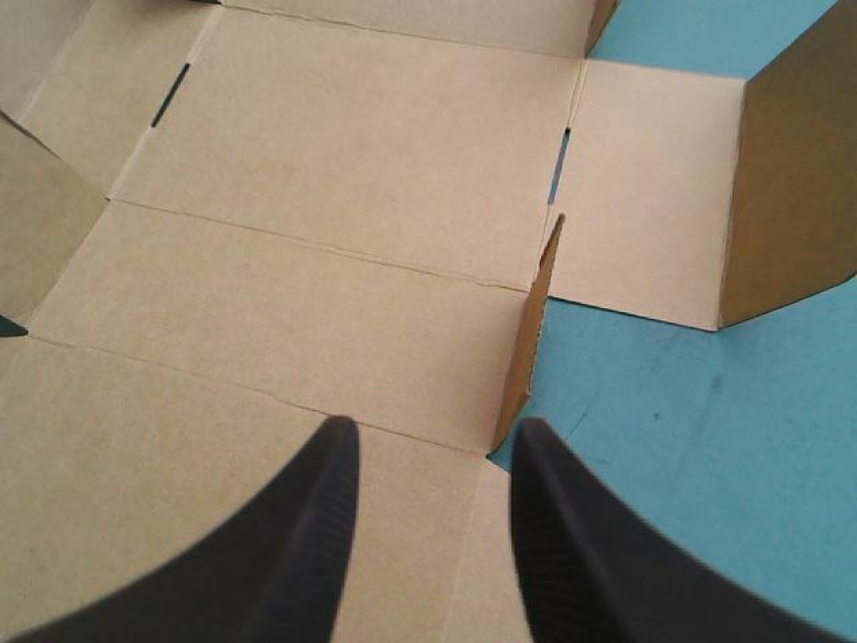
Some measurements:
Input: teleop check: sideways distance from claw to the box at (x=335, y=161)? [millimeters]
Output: 63 mm left.
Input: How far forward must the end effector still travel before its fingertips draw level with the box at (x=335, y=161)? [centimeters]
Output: ~33.3 cm.
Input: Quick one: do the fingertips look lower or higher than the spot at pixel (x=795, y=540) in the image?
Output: Higher.
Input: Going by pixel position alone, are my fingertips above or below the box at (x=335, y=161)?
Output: Below.
